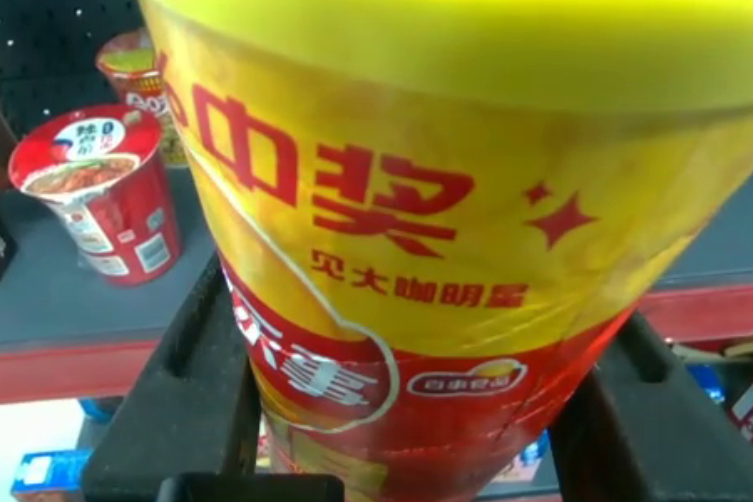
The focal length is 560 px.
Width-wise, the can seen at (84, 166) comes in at 0.08 meters.
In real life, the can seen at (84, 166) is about 0.12 meters long.
